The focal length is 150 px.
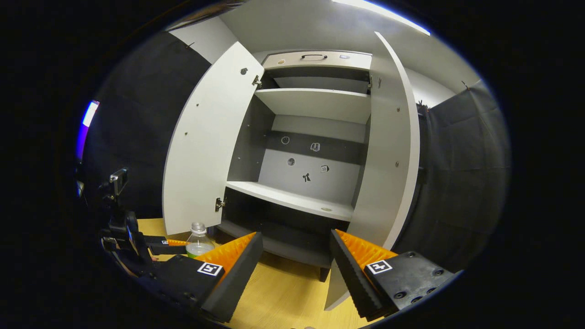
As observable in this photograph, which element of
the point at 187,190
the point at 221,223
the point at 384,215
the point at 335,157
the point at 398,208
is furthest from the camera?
the point at 335,157

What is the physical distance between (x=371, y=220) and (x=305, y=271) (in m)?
0.476

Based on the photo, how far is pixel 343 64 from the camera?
0.426 meters

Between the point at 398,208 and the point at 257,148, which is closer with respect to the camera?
the point at 398,208

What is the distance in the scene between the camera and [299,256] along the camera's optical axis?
460mm

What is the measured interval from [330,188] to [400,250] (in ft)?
3.005

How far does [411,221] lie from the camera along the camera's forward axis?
0.751m

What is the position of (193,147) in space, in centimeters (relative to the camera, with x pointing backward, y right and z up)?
(-34.3, -28.6, 6.6)

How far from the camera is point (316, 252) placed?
503mm

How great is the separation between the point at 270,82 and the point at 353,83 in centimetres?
40.1

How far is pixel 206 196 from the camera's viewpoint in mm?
429

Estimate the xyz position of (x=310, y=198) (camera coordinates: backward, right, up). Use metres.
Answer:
(-0.606, 0.072, -0.149)

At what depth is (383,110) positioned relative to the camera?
25.6cm

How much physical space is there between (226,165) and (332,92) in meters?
0.486

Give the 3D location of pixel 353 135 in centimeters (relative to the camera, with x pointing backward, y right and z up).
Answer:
(-64.3, 28.7, 18.0)

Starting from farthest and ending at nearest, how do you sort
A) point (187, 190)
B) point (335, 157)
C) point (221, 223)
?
point (335, 157) → point (221, 223) → point (187, 190)

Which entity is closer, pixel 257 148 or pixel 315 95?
pixel 315 95

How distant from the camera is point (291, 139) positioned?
724 millimetres

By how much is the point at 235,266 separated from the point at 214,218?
499mm

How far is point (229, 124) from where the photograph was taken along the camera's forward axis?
0.454 metres

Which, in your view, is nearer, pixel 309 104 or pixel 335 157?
pixel 309 104

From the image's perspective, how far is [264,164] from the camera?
75.5cm

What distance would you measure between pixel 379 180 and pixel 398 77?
21.7cm
